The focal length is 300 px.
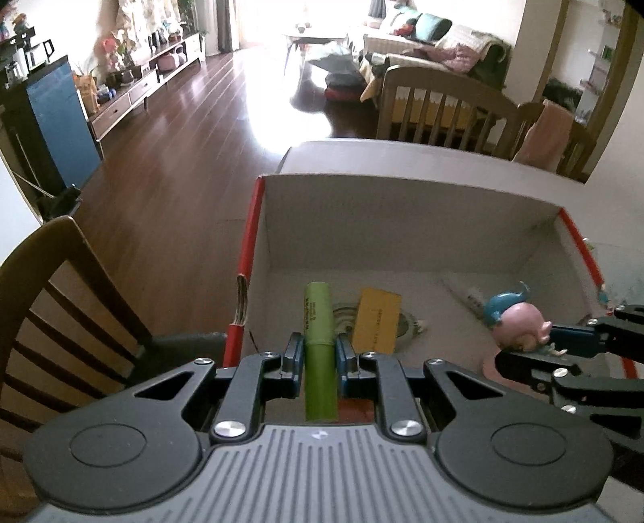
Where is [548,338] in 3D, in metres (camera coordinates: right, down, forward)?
(0.128, 0.039, 0.128)

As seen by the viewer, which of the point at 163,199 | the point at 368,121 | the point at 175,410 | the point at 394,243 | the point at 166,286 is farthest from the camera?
the point at 368,121

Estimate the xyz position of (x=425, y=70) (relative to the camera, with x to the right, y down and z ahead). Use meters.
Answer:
(0.315, -0.581, 0.706)

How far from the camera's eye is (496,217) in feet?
0.755

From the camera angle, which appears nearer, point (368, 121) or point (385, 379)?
point (385, 379)

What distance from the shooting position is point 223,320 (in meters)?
1.099

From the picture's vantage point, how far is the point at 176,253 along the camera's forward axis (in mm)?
1277

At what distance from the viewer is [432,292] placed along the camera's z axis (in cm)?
27.9

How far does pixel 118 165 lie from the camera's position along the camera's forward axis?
167.8 centimetres

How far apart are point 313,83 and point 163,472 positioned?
10.036ft

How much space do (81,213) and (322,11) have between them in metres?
4.056

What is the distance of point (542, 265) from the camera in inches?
9.65

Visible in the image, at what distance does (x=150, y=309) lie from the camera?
1100 millimetres

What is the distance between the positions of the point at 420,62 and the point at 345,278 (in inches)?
67.38

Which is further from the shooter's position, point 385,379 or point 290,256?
point 290,256

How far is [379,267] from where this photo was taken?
0.944ft

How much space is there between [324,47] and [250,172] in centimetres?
128.4
